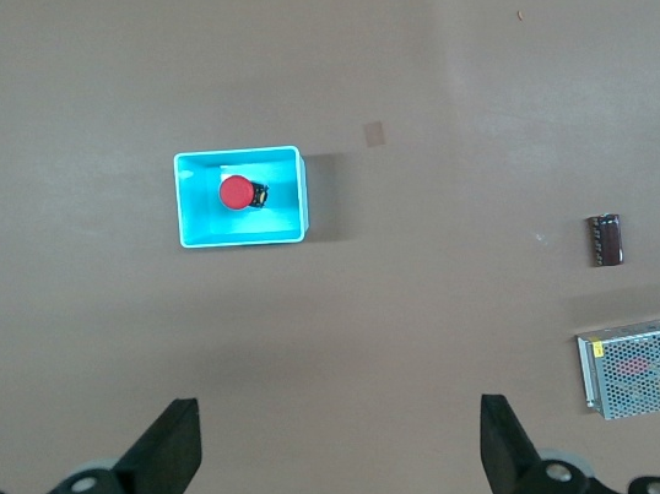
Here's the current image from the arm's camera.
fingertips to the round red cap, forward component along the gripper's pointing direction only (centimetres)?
37.2 cm
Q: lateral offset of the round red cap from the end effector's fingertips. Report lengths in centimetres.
left by 14.1 cm
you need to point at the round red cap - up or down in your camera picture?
up
